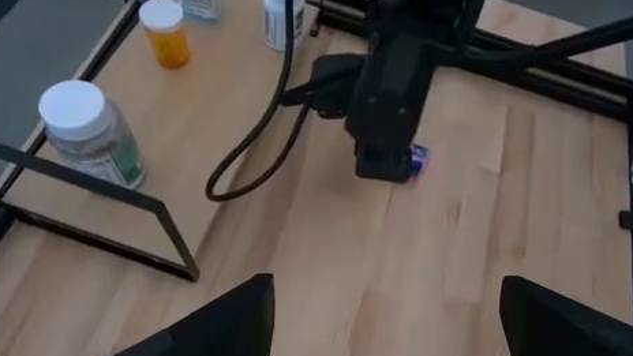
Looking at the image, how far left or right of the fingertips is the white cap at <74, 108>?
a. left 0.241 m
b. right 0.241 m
a.
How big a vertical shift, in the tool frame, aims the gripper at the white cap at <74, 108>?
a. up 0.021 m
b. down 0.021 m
a.
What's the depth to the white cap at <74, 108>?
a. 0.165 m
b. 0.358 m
b.
